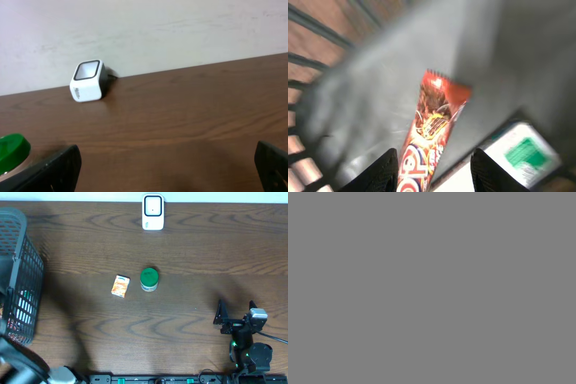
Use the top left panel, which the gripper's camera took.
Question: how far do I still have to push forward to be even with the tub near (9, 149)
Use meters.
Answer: Approximately 0.120 m

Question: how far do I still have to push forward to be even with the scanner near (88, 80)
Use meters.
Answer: Approximately 0.382 m

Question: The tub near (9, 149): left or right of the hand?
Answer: Left

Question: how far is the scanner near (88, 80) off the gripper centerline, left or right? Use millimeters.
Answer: Left: 218 mm

